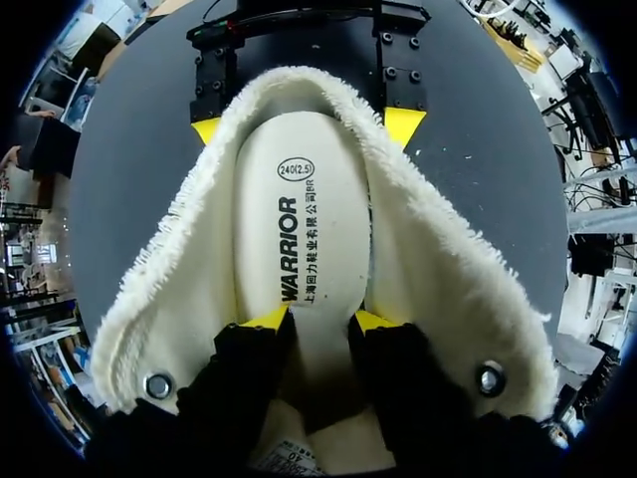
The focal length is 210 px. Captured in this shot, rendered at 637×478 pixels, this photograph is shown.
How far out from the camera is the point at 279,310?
9.7 cm

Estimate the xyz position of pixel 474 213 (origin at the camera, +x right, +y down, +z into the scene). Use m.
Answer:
(0.098, -0.013, 0.108)

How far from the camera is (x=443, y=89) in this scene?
0.358 feet

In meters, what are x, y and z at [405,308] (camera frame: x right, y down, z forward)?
(0.037, 0.033, 0.083)

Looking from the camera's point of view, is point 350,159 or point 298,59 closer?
point 350,159

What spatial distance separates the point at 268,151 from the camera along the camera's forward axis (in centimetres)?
9.4

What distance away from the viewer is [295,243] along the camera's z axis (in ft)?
0.316

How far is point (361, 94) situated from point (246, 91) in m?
0.076

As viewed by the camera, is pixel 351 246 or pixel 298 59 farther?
pixel 298 59

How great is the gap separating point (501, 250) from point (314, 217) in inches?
5.14

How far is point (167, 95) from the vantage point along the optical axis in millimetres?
125

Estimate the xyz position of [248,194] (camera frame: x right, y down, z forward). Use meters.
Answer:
(-0.034, -0.019, 0.095)

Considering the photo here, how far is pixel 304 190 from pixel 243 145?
0.129 ft

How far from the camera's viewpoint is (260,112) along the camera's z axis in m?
0.087

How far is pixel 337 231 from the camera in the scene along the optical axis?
9.5cm

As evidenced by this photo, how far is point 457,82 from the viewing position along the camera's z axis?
108 millimetres

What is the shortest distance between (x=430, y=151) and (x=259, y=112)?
0.330ft

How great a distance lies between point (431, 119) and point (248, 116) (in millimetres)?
112

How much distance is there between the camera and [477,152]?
108 mm
